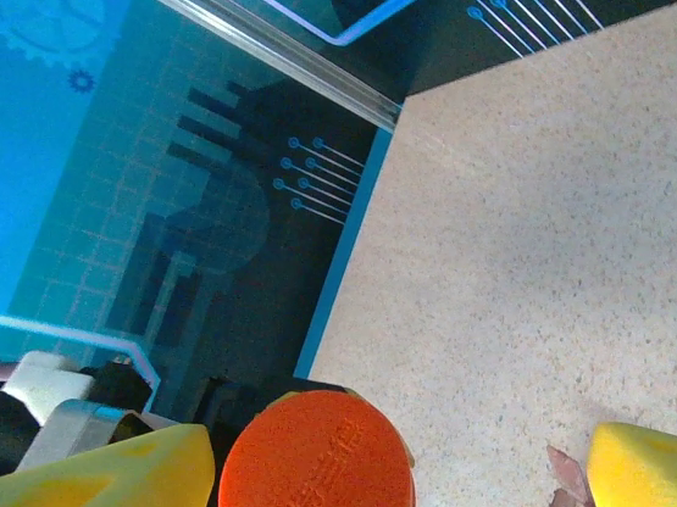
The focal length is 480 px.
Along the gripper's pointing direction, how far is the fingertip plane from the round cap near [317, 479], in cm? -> 1.7 cm
